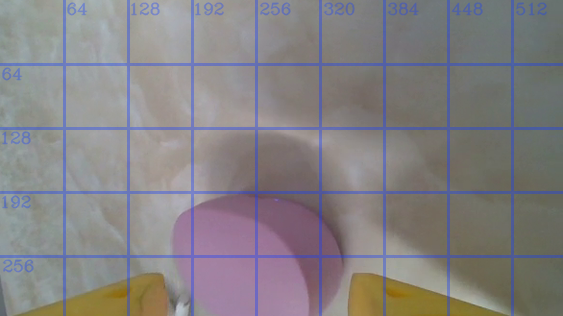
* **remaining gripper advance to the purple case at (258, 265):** 1.5 centimeters
